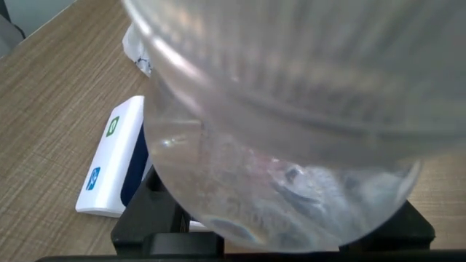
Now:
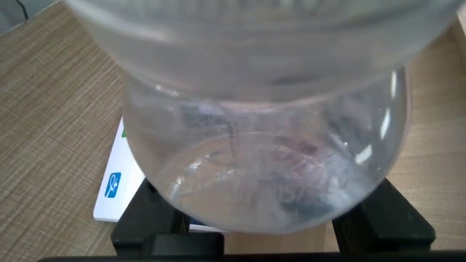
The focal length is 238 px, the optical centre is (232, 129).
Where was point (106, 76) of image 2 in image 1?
[86, 95]
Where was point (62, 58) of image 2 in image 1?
[44, 83]
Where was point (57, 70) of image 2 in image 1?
[40, 95]
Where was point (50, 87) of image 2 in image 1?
[34, 111]
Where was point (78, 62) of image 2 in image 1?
[58, 85]
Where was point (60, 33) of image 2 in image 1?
[39, 61]
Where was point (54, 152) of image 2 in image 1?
[43, 169]
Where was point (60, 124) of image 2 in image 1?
[46, 143]
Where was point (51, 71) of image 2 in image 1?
[34, 96]
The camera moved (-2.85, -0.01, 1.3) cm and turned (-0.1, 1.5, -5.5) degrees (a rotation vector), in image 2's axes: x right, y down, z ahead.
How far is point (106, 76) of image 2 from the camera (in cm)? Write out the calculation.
Match in image 1: (86, 95)
Lens distortion: small
Corrected for the turn = (86, 95) rotated by (0.1, -1.5, 5.5) degrees = (81, 80)
Disparity in x = 81 - 106 = -25 px
Pixels from centre = 81 - 232 = -151 px
Depth = (focal length * move right - pixels from centre * move ahead) / disparity = (238 * (-2.85) - (-151) * 1.3) / (-25) = (-678.3 - (-196.3)) / (-25) = -482 / (-25) = 19.3 cm
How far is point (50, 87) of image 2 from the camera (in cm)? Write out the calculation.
Match in image 1: (34, 111)
Lens distortion: small
Corrected for the turn = (34, 111) rotated by (0.1, -1.5, 5.5) degrees = (26, 91)
Disparity in x = 26 - 50 = -24 px
Pixels from centre = 26 - 232 = -206 px
Depth = (focal length * move right - pixels from centre * move ahead) / disparity = (238 * (-2.85) - (-206) * 1.3) / (-24) = (-678.3 - (-267.8)) / (-24) = -410.5 / (-24) = 17.1 cm
